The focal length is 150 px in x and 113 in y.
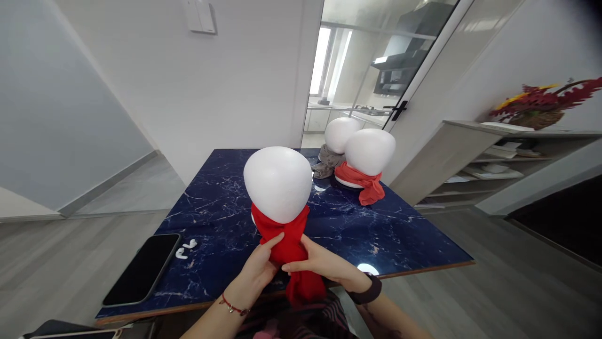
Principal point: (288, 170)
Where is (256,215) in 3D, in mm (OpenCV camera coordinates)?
(-85, 158, 385)

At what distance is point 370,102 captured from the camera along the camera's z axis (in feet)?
7.927

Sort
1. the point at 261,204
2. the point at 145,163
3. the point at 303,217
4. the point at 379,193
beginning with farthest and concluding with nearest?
the point at 145,163 > the point at 379,193 > the point at 303,217 > the point at 261,204

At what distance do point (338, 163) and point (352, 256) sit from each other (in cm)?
48.1

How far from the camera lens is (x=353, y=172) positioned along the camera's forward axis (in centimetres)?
55.8

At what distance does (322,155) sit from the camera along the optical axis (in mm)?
748

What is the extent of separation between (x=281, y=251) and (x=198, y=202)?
360 millimetres

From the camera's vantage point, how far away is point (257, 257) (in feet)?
0.893

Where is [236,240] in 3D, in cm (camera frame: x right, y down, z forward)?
(-14.0, 24.7, 38.6)

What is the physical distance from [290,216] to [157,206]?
1.947 m

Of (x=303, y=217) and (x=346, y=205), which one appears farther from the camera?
(x=346, y=205)

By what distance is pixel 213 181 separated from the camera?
0.598 metres

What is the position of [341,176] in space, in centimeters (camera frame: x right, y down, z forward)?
(21.8, 3.3, 60.3)

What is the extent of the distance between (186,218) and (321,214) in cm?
41.6

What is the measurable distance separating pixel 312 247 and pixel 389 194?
0.446 meters

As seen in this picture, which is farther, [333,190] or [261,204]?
[333,190]

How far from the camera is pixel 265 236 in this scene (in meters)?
0.335

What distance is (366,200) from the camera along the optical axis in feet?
1.732

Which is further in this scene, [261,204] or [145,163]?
[145,163]

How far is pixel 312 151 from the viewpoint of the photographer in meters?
0.880

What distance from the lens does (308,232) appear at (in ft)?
1.368

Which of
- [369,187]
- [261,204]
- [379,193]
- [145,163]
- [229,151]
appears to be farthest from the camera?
[145,163]

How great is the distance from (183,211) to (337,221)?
48.7cm
